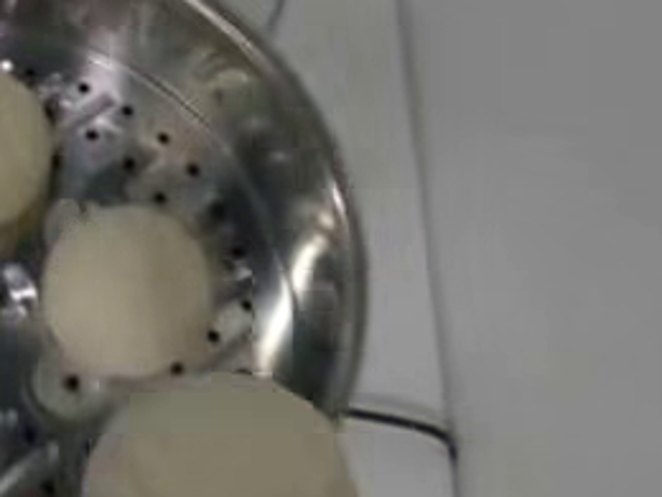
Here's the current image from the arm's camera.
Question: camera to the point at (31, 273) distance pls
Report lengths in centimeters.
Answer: 36.4

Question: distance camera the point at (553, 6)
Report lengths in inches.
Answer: 21.9

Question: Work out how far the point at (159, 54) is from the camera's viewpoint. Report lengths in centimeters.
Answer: 39.9

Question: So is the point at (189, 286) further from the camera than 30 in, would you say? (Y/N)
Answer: N

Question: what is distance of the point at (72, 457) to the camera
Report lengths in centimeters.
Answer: 33.6

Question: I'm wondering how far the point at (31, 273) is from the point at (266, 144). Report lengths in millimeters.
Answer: 122

